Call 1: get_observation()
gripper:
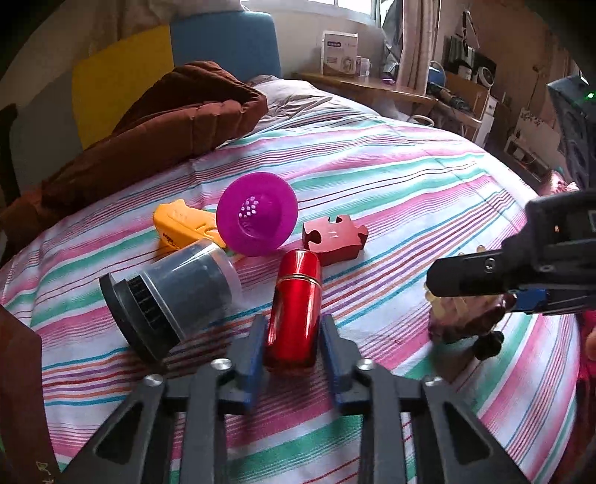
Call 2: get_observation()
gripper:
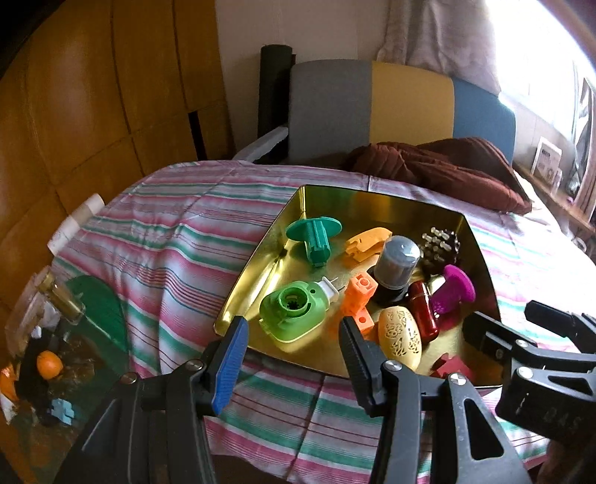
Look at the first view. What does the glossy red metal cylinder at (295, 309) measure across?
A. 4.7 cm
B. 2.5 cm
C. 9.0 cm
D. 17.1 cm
B. 2.5 cm
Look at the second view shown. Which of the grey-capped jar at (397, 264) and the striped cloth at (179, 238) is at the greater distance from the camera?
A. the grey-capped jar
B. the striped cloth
B. the striped cloth
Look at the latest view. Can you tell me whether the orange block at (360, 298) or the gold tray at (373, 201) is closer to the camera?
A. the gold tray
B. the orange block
B. the orange block
